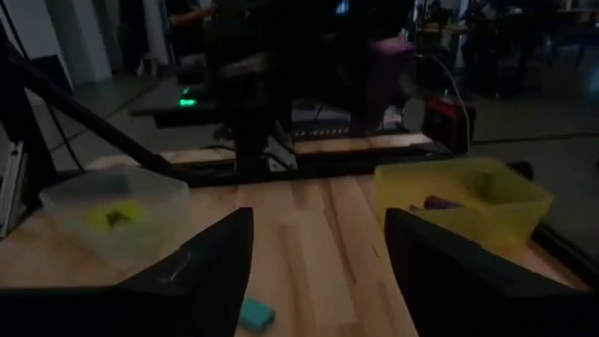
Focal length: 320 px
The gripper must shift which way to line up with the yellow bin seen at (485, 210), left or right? right
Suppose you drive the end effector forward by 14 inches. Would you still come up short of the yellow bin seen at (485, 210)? no
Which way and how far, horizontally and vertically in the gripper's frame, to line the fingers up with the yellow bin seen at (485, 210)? right: 8.5 inches / down: 4.8 inches
